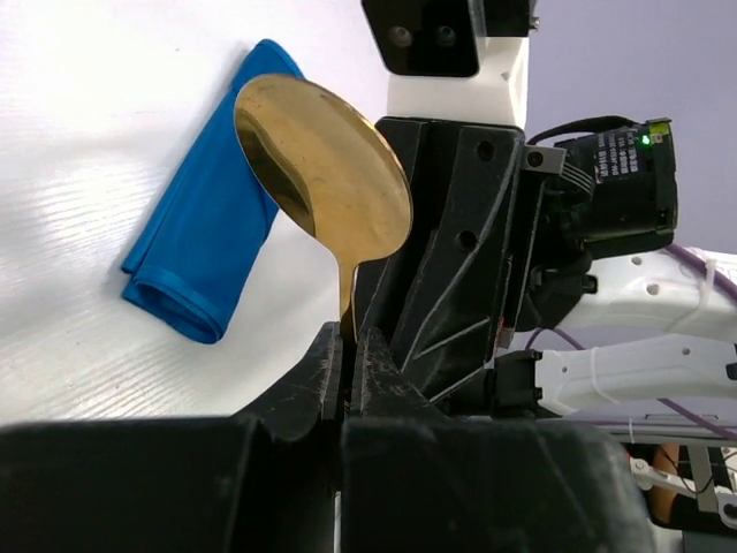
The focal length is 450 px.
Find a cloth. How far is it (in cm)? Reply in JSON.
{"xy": [190, 259], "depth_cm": 28.7}
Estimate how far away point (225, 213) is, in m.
0.326
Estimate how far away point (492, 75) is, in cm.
17.3
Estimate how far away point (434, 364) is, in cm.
17.6
